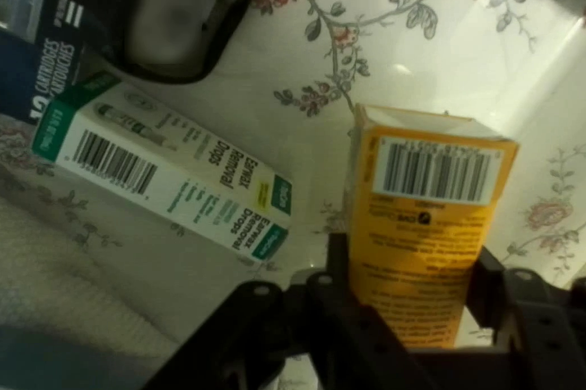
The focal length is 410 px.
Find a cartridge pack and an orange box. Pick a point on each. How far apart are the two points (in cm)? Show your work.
Cartridge pack: pixel (24, 62), depth ≈ 17.0 cm
Orange box: pixel (428, 226), depth ≈ 13.4 cm
Difference in the image plane ≈ 17.0 cm
Depth difference = 17.0 - 13.4 = 3.6 cm
Distance = sqrt(difference in the image plane^2 + depth difference^2) = sqrt(17.0^2 + 3.6^2) = 17.4 cm
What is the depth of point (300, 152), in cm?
21.7
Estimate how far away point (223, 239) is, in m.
0.186
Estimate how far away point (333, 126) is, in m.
0.211
